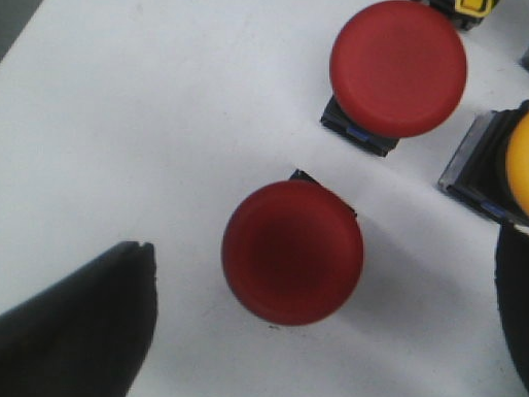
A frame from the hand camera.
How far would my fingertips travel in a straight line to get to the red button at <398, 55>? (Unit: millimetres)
About 69 mm

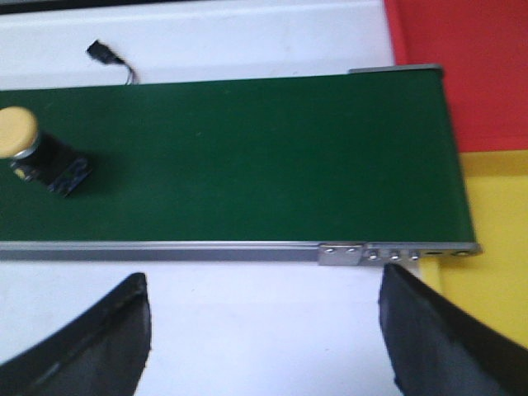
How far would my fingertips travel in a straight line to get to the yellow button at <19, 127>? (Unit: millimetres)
About 241 mm

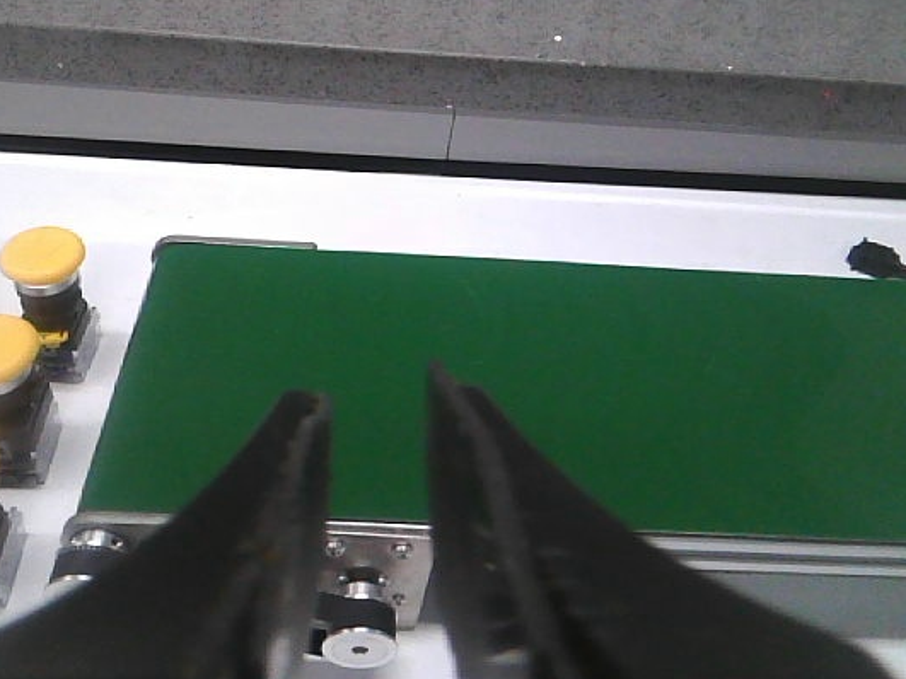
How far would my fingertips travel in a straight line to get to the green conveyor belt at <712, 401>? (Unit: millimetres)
About 285 mm

